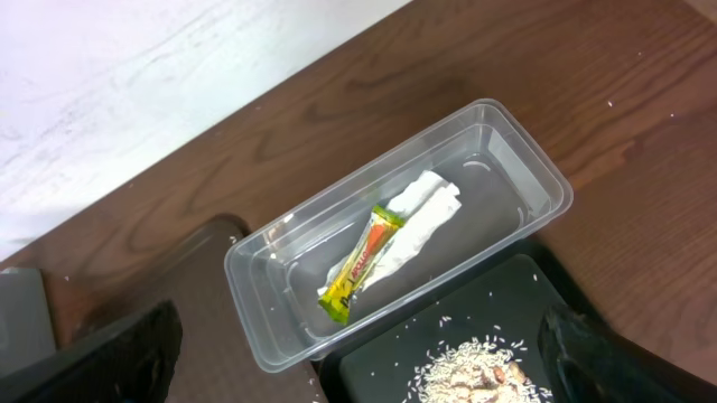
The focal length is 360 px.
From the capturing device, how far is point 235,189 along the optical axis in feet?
1.708

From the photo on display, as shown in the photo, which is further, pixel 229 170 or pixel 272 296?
pixel 229 170

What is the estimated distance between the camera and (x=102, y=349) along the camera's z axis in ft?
0.224

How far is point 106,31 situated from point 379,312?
411mm

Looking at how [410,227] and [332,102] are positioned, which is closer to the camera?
[410,227]

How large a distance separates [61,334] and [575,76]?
30.98 inches

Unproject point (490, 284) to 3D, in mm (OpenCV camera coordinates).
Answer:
(147, 93, 396)

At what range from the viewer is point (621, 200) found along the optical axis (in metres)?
0.385

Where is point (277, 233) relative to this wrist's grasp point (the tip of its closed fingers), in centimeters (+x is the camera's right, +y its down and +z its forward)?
(-8.5, 0.2, 30.4)

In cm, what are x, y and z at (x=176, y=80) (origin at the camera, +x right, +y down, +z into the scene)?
(-23.3, -15.6, 47.0)

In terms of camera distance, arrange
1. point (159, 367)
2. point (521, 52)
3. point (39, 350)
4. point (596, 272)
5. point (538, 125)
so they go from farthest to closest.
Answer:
1. point (39, 350)
2. point (521, 52)
3. point (538, 125)
4. point (596, 272)
5. point (159, 367)

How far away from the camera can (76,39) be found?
37.6 centimetres

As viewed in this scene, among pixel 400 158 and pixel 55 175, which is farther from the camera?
pixel 55 175

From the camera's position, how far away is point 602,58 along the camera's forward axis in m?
0.438

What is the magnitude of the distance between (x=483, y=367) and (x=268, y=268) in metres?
0.260

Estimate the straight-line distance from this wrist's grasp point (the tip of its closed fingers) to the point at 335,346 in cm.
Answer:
34.0

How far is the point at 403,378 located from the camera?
1.283ft

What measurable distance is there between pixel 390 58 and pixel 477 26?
0.126 metres

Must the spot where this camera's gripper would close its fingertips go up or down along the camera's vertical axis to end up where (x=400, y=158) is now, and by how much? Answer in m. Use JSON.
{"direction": "up", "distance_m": 0.079}

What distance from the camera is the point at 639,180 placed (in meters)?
0.386

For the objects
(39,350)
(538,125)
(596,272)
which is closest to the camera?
(596,272)

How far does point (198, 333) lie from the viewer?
18.47 inches

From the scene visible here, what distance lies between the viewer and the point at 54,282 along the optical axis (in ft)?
1.837

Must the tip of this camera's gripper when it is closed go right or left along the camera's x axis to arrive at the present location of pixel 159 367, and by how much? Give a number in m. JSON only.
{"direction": "left", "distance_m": 0.047}

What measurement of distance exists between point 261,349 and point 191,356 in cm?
18.8

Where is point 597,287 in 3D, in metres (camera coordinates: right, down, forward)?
(0.247, 0.089, 0.368)

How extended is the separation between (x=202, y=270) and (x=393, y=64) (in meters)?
0.392
